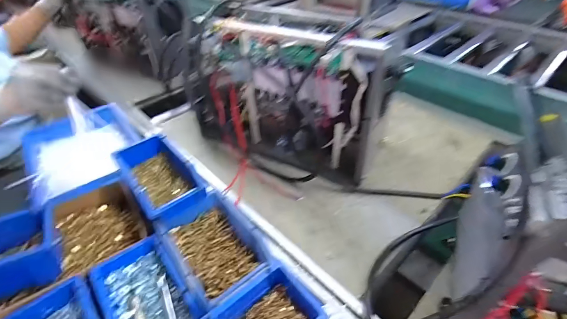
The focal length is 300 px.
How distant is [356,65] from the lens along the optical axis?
1.762 ft

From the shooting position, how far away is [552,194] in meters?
0.289

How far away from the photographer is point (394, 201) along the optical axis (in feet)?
2.113

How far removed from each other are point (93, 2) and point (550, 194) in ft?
4.318

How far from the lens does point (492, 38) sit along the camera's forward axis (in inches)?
71.41

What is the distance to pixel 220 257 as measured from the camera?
48.7cm

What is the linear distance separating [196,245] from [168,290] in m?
0.085

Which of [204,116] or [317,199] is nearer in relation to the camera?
[317,199]

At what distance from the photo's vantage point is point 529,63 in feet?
5.059

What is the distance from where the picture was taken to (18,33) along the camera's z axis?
3.503 ft

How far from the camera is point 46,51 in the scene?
128.1 cm

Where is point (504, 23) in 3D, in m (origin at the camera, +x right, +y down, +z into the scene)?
(1.191, -0.734, 1.626)

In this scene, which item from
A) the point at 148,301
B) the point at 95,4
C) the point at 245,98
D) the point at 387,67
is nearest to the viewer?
the point at 148,301

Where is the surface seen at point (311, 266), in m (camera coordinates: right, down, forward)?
(0.049, 0.186, 0.526)

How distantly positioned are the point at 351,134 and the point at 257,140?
267 mm

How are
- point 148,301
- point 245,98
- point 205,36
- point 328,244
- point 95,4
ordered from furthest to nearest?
1. point 95,4
2. point 245,98
3. point 205,36
4. point 328,244
5. point 148,301

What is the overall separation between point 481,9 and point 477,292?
181.0cm

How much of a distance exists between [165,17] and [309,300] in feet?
3.157

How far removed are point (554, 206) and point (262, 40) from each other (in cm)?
54.2

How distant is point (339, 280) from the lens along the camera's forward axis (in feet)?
1.647

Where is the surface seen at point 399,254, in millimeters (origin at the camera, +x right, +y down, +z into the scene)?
(209, 170, 545)
